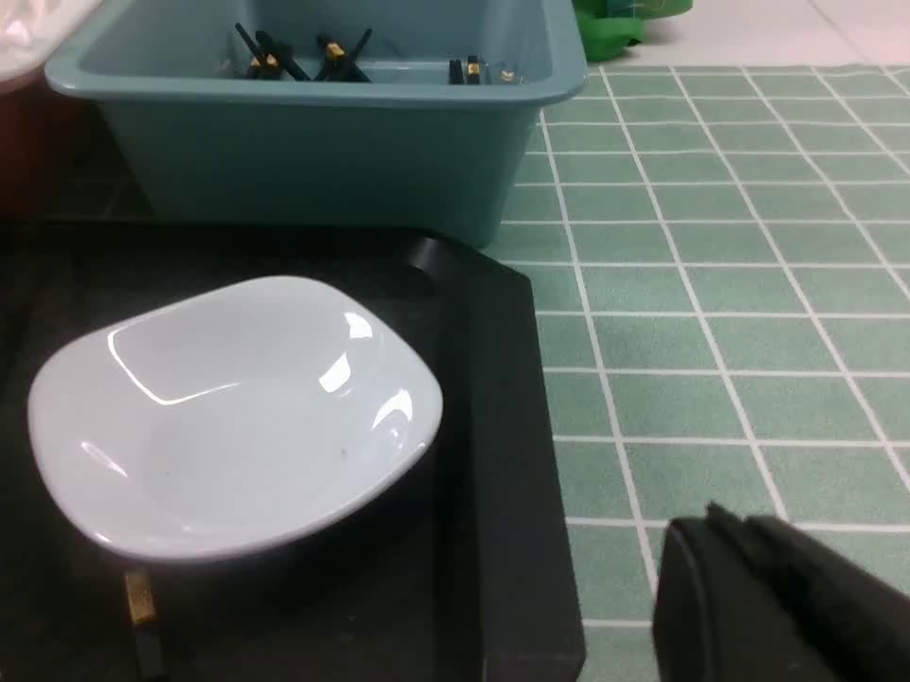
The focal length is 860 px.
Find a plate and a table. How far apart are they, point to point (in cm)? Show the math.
Plate: pixel (232, 418), depth ≈ 31.8 cm
Table: pixel (782, 379), depth ≈ 33.9 cm
Gap in the image plane ≈ 21.2 cm
Depth gap = 33.9 - 31.8 = 2.1 cm
Straight-line distance = √(gap in the image plane² + depth gap²) = √(21.2² + 2.1²) = 21.3 cm
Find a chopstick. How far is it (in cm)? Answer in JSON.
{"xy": [139, 607], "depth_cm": 25.6}
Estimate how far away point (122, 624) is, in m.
0.26
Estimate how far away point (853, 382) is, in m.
0.34
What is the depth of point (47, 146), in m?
0.44
